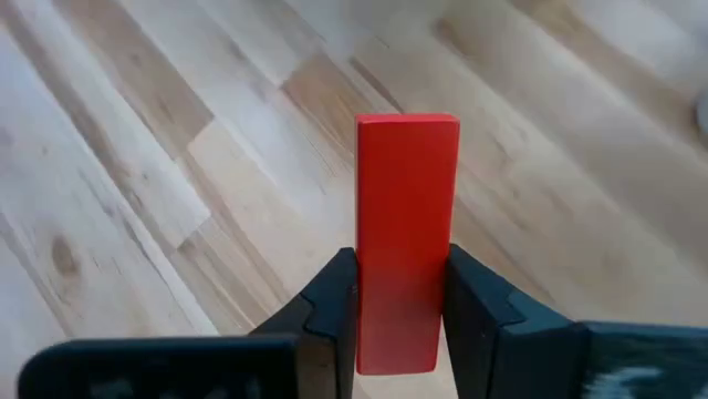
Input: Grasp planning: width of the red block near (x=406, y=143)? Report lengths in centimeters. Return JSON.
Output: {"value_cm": 2.4}
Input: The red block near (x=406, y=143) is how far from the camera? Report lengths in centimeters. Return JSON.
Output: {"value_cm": 8.6}
